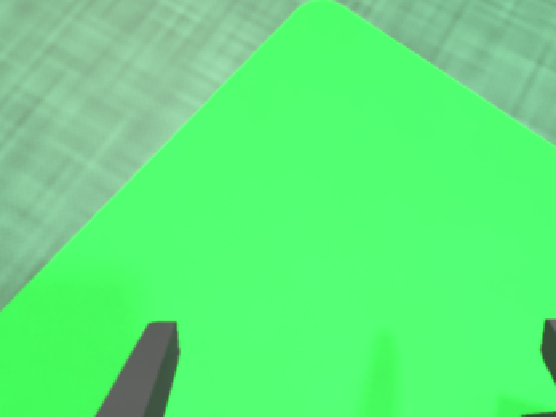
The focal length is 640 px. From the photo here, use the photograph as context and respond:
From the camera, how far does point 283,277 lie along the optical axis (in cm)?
21.7

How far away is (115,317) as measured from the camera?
0.696 feet

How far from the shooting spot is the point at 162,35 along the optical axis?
0.825ft

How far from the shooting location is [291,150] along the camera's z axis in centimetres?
23.2

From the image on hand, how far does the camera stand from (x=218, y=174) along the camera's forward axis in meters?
0.229

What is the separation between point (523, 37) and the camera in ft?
0.829

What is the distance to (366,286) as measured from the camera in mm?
216

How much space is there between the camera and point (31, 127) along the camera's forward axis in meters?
0.238
